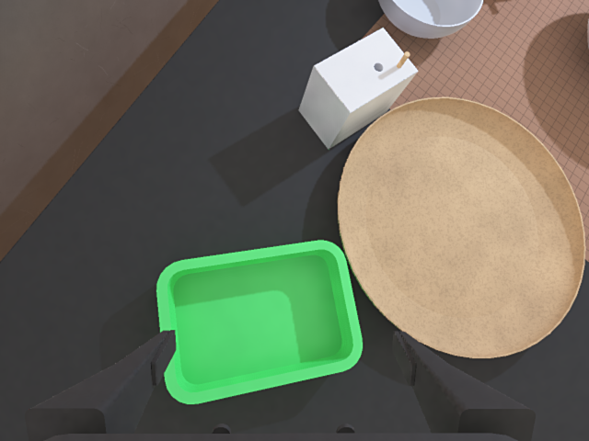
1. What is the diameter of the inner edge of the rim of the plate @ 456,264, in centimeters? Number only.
23.0
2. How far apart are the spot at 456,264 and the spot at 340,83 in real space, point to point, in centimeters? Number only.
18.7
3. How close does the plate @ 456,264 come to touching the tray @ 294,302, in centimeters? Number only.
0.5
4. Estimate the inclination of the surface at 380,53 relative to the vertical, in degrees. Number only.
90
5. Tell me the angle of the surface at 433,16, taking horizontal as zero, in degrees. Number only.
0
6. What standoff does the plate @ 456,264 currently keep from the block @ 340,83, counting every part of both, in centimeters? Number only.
0.6
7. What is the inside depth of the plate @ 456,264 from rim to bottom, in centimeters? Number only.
1.9
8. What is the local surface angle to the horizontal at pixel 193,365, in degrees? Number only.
0
